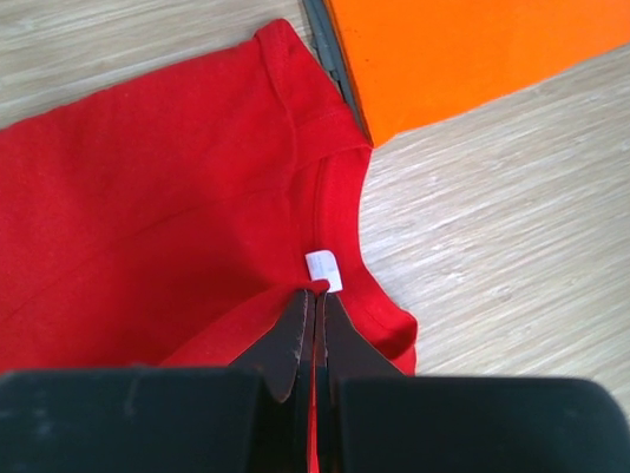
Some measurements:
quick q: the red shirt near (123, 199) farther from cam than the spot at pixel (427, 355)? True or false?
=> False.
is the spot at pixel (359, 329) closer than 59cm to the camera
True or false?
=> True.
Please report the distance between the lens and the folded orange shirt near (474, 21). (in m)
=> 0.252m.
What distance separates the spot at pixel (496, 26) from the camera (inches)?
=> Around 10.1in.
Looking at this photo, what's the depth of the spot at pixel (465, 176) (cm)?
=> 30.4cm.
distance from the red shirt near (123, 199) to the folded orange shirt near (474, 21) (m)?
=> approx 0.213m
